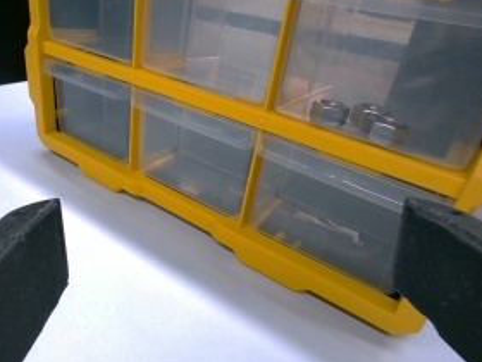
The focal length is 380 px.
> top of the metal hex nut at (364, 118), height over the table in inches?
Its top is 5.5 inches up.
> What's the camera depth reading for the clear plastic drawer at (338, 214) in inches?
I'd say 9.8 inches.
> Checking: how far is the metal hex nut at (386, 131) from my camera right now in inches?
About 8.3 inches.
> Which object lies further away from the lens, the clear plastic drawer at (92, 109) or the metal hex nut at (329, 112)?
It's the clear plastic drawer.
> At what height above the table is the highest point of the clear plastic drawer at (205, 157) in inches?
Its top is 4.0 inches up.
